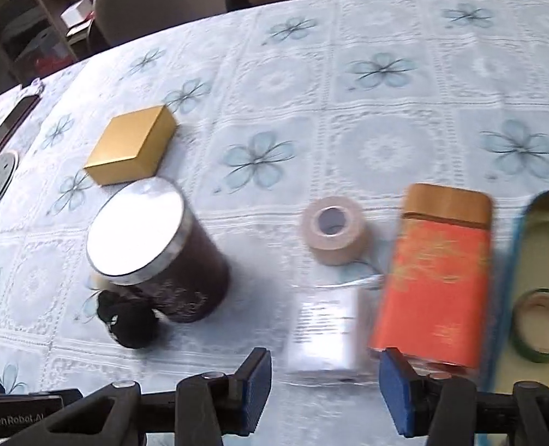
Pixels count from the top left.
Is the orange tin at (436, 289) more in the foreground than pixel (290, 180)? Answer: Yes
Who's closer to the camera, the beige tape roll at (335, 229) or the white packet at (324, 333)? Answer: The white packet
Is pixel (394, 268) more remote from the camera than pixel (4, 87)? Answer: No
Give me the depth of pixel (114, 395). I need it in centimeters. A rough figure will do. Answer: 8 centimeters
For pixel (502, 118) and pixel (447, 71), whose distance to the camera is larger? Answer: Pixel (447, 71)
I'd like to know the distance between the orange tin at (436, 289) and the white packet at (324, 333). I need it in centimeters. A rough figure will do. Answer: 8 centimeters
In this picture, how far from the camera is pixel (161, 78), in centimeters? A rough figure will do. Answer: 56 centimeters
